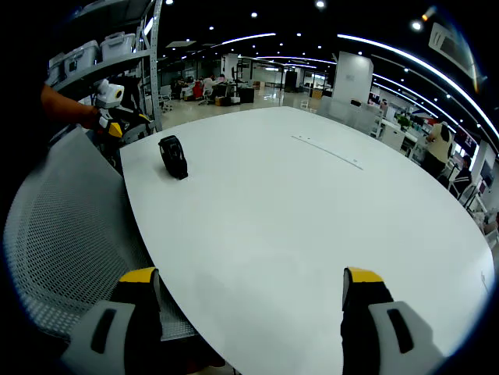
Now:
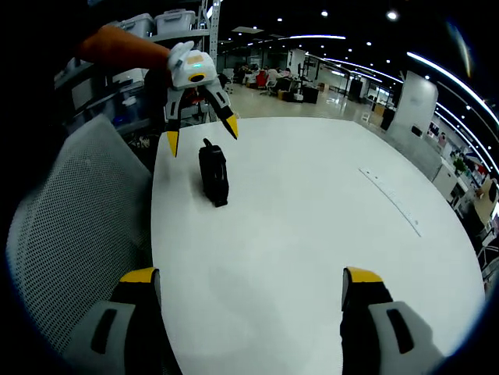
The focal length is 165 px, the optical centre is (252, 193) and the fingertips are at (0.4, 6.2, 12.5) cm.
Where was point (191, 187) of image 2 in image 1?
[157, 172]
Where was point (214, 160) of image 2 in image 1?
[171, 144]
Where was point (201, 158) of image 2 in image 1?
[161, 147]
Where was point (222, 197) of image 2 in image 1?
[184, 171]
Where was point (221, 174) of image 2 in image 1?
[180, 154]
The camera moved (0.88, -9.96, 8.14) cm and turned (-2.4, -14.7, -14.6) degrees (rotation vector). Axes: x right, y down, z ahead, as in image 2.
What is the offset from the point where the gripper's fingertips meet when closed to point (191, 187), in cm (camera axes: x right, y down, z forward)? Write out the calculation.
Match in image 1: (157, 172)
Lens distortion: too large to triangulate
Depth ≈ 33.4 cm
Right of the camera ≈ -13.0 cm
Down from the camera ≈ -1.3 cm
Offset = (right, down, depth) - fingertips = (-13.0, -1.3, 33.4) - (0.4, 6.2, 12.5) = (-13.4, -7.5, 20.9) cm
Is that point where the fingertips would close? no
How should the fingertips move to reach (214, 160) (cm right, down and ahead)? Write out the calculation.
Match in image 1: (171, 144)
Lens distortion: too large to triangulate
Depth ≈ 27.7 cm
Right of the camera ≈ -6.7 cm
Down from the camera ≈ -5.7 cm
Offset = (right, down, depth) - fingertips = (-6.7, -5.7, 27.7) - (0.4, 6.2, 12.5) = (-7.1, -11.9, 15.2) cm
Is that point where the fingertips would close? no
